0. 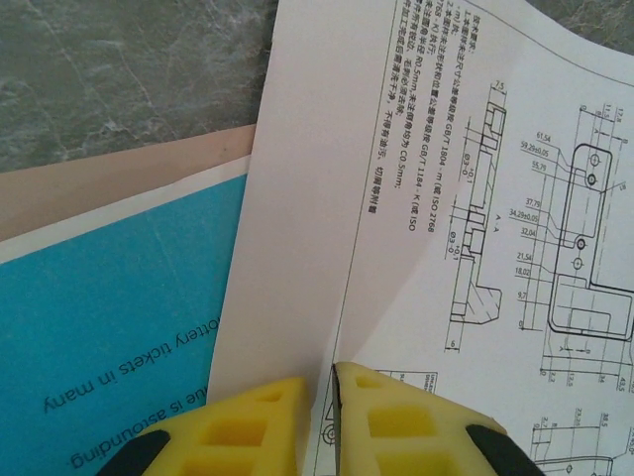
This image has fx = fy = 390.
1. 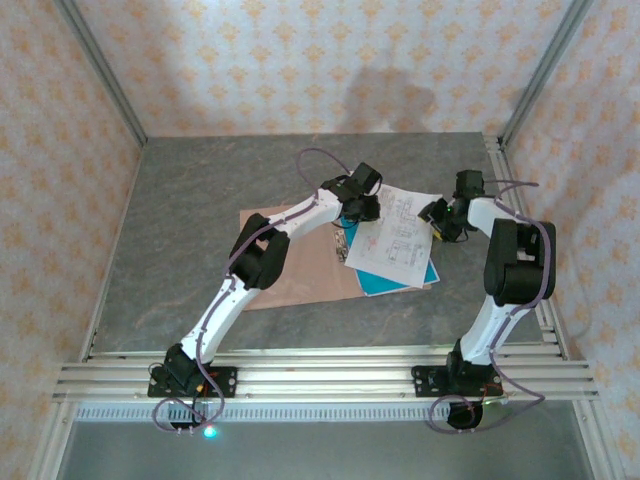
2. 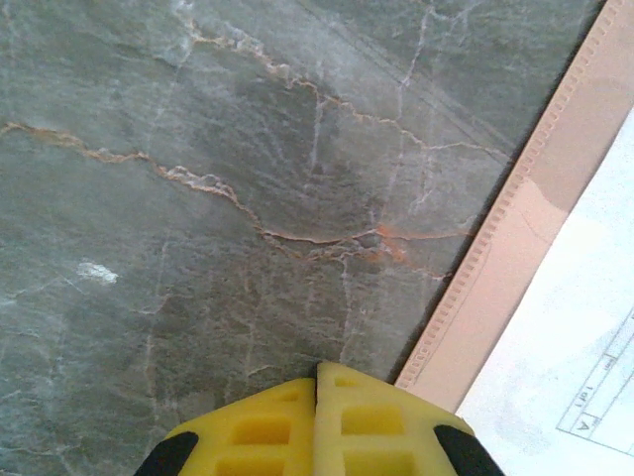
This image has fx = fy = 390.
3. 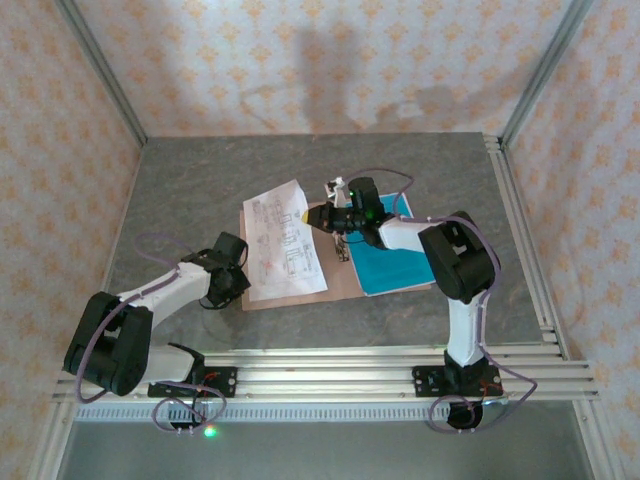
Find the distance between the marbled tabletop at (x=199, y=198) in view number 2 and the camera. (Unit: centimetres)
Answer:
Approx. 7.9 centimeters.
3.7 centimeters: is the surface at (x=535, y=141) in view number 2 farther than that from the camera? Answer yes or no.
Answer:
Yes.
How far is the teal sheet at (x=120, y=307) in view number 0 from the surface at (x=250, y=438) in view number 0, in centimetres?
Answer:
Approx. 3.6 centimeters.
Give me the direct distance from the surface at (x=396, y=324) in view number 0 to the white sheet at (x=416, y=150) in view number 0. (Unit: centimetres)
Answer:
Approx. 4.6 centimeters.
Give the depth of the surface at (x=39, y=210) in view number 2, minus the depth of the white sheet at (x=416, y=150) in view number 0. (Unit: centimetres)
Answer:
-2.6 centimeters.
